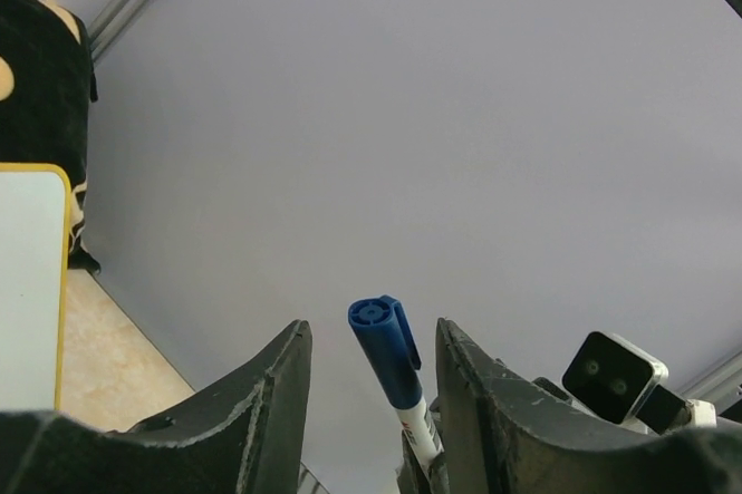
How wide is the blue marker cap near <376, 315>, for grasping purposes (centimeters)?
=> 1.3
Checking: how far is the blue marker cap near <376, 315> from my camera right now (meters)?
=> 0.125
